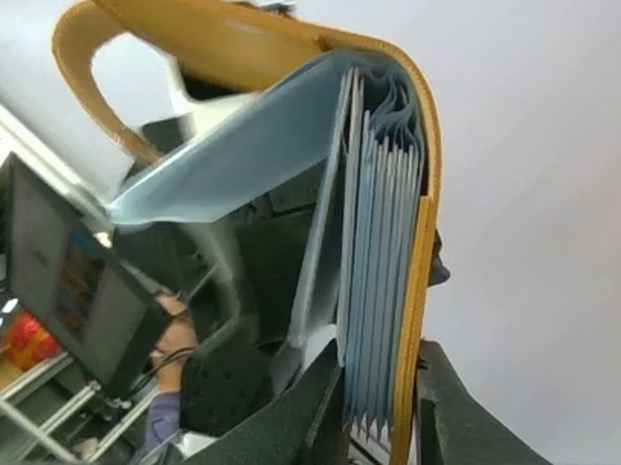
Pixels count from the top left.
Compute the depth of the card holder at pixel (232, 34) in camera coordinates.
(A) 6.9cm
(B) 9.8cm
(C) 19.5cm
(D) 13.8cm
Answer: D
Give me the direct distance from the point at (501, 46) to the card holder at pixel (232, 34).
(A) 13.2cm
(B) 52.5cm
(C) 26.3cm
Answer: B
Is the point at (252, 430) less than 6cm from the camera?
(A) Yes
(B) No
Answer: B
